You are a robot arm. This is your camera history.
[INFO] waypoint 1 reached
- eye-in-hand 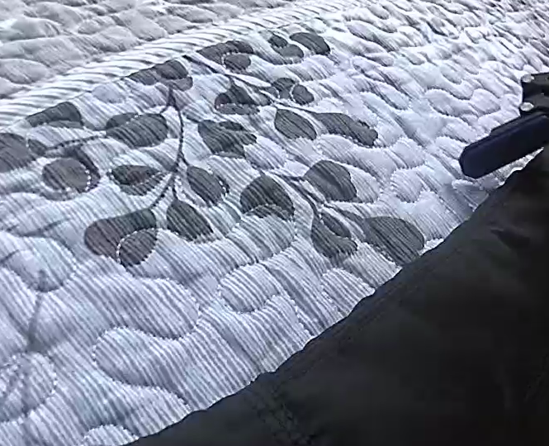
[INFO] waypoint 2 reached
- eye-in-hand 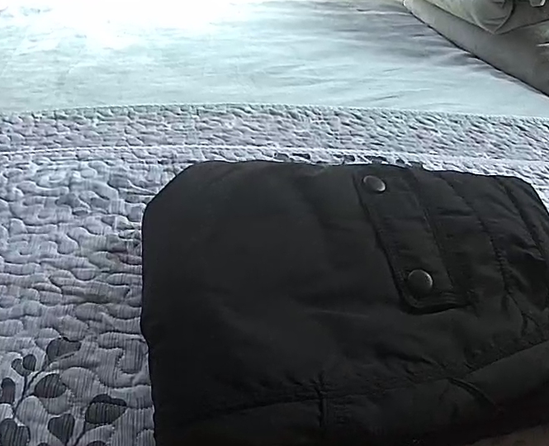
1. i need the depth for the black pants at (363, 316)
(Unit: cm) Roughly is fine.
29
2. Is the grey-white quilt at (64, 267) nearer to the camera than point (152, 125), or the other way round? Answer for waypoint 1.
grey-white quilt at (64, 267)
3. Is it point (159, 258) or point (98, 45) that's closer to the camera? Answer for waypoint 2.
point (159, 258)
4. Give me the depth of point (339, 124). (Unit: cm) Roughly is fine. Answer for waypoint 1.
22
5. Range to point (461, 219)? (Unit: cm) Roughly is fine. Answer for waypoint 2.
36
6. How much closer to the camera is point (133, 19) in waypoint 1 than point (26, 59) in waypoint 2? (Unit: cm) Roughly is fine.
66
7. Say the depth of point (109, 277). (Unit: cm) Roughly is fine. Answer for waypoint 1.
15
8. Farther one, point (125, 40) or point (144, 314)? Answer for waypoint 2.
point (125, 40)
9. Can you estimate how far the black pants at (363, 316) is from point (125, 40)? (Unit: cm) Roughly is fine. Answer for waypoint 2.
90
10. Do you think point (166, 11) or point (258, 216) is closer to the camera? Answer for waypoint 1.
point (258, 216)
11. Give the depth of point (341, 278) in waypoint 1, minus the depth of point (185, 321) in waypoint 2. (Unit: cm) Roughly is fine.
-8
